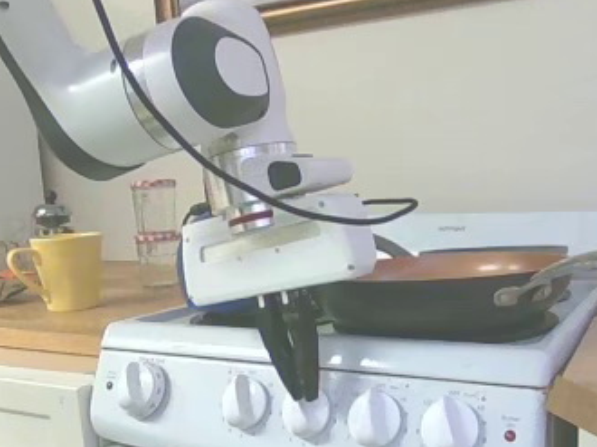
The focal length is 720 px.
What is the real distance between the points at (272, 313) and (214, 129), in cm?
18.0
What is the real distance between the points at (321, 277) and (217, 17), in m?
0.227
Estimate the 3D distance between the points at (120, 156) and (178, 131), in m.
0.060
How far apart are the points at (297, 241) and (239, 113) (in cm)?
12.0
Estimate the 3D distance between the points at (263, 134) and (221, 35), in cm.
10.0
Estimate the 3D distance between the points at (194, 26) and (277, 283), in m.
0.220
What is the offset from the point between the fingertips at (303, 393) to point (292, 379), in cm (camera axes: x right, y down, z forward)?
-0.9, -1.4, -0.5
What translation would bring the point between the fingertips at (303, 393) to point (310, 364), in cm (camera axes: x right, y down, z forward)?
0.7, -2.7, -0.6
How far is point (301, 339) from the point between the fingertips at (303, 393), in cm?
5.4
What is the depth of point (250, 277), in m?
0.637
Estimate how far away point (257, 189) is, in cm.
59.3
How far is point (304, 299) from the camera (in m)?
0.628
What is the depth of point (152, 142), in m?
0.545
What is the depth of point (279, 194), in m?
0.587
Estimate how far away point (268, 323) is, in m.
0.642
